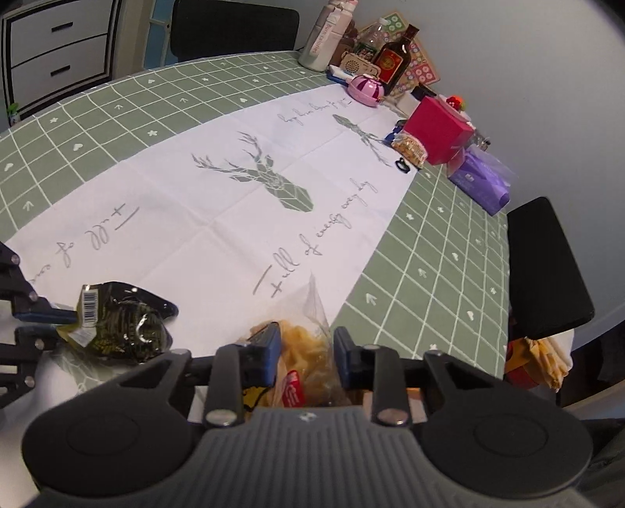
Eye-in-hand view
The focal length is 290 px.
Input: Looking at this photo, what's the depth of point (169, 85)? A rough figure will do.
Output: Approx. 39cm
Input: Looking at this photo, what's the depth of point (205, 133)? A rough figure will do.
Output: Approx. 35cm
Input: Looking at this photo, what's the depth of point (432, 66)? A rough figure will do.
Output: Approx. 67cm
Input: Looking at this photo, what's the depth of point (311, 82)? A rough figure will do.
Output: Approx. 59cm
Input: Looking at this photo, what's the depth of point (533, 224)? A rough figure will do.
Output: Approx. 59cm
Input: Looking at this photo, what's the depth of point (491, 341)? A rough figure will do.
Output: Approx. 35cm
Input: depth of point (287, 236)
A rough figure will do.
Output: Approx. 31cm
Input: Estimate the real-world distance between point (491, 341) and point (311, 82). A rough figure will do.
Output: Approx. 64cm
